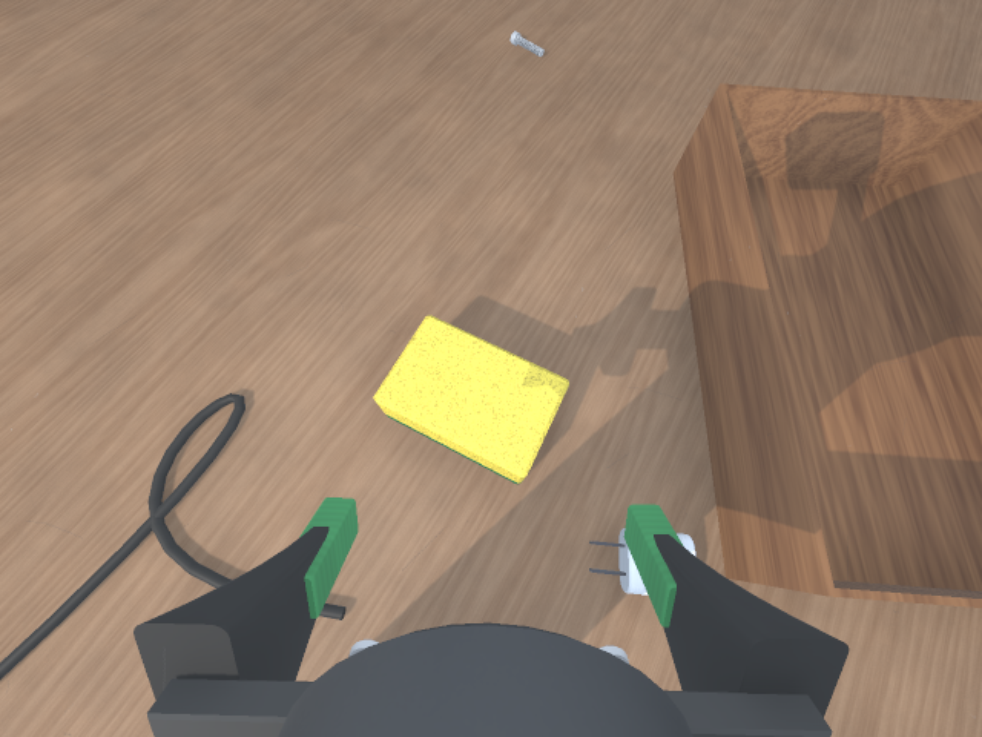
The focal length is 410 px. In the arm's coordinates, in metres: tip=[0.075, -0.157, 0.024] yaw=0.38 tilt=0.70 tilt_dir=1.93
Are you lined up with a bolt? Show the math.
Bolt: at (525, 43)
Spot straight below the gripper: (487, 525)
Error right in the image ≈ 0.023 m
Error up in the image ≈ 0.394 m
Image right, in the arm's axes = (cos(yaw), sin(yaw)) = (cos(0.38), sin(0.38)) = (0.929, 0.371)
Image up, in the arm's axes = (-sin(yaw), cos(yaw)) = (-0.371, 0.929)
Move = error right × image right + error up × image up = 0.023 × (0.929, 0.371) + 0.394 × (-0.371, 0.929) = (-0.125, 0.375) m
New position = tip + move = (0.075, -0.157) + (-0.125, 0.375) = (-0.050, 0.218) m
Length of the move = √((-0.125)² + 0.375²) = 0.395 m
Lined up (within 0.02 m)? 0.395 ≥ 0.02, so no
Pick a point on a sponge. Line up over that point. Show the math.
Sponge: at (473, 398)
Spot straight below the gripper: (487, 525)
Error right in the image ≈ -0.009 m
Error up in the image ≈ 0.059 m
Image right, in the arm's axes = (cos(yaw), sin(yaw)) = (cos(0.38), sin(0.38)) = (0.929, 0.371)
Image up, in the arm's axes = (-sin(yaw), cos(yaw)) = (-0.371, 0.929)
Move = error right × image right + error up × image up = -0.009 × (0.929, 0.371) + 0.059 × (-0.371, 0.929) = (-0.030, 0.051) m
New position = tip + move = (0.075, -0.157) + (-0.030, 0.051) = (0.045, -0.106) m
Length of the move = √((-0.030)² + 0.051²) = 0.059 m
Already lined up (within 0.02 m)? 0.059 ≥ 0.02, so no
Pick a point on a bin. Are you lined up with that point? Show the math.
Bin: at (849, 333)
Spot straight below the gripper: (487, 525)
Error right in the image ≈ 0.226 m
Error up in the image ≈ 0.119 m
Image right, in the arm's axes = (cos(yaw), sin(yaw)) = (cos(0.38), sin(0.38)) = (0.929, 0.371)
Image up, in the arm's axes = (-sin(yaw), cos(yaw)) = (-0.371, 0.929)
Move = error right × image right + error up × image up = 0.226 × (0.929, 0.371) + 0.119 × (-0.371, 0.929) = (0.166, 0.194) m
New position = tip + move = (0.075, -0.157) + (0.166, 0.194) = (0.241, 0.037) m
Length of the move = √(0.166² + 0.194²) = 0.255 m
Lined up (within 0.02 m)? 0.255 ≥ 0.02, so no
